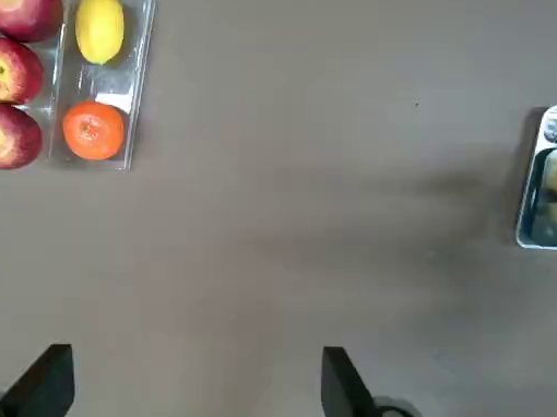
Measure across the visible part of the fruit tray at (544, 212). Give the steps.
Physical size ≈ 19.0 cm
Opposite edges: (543, 116), (543, 248)
Size in the image = 248 - 116 = 132 px
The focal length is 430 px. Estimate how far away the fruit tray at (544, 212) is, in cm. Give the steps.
Distance from the camera = focal length · physical size / size in the image = 430 · 19.0 / 132 = 61.9 cm
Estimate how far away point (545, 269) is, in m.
0.641
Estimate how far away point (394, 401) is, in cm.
67.8
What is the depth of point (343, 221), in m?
0.625
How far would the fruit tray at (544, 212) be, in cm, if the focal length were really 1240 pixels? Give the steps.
Distance from the camera = focal length · physical size / size in the image = 1240 · 19.0 / 132 = 178.5 cm
